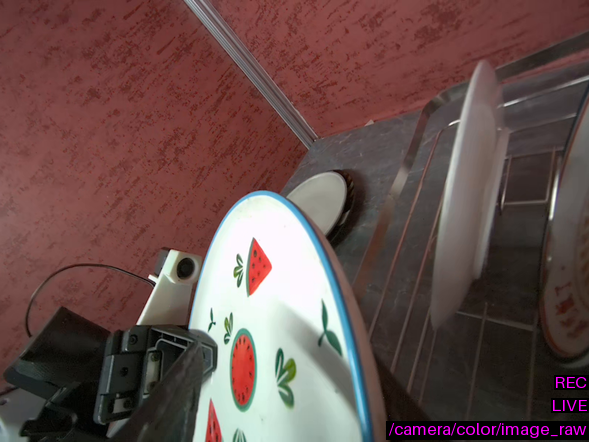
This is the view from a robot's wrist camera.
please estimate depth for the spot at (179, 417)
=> 3.2 inches
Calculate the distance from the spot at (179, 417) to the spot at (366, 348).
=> 2.6 inches
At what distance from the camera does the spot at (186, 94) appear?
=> 24.0 inches
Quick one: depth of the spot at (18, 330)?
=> 18.8 inches
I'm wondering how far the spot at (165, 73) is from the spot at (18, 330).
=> 24.6 inches
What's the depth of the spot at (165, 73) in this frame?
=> 22.9 inches
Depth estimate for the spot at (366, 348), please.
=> 2.6 inches
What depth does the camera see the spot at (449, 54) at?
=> 16.4 inches
